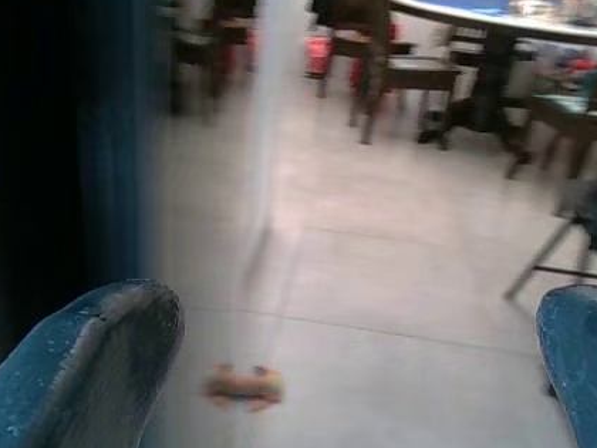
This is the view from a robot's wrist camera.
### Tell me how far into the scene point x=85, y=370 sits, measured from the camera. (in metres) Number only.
0.067

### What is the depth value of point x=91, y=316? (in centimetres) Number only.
7.4

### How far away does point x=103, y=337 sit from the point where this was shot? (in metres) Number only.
0.072

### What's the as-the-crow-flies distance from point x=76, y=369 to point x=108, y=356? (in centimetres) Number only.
0.6

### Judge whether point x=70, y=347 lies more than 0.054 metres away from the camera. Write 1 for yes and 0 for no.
1

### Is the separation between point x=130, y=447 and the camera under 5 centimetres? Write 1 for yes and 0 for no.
0

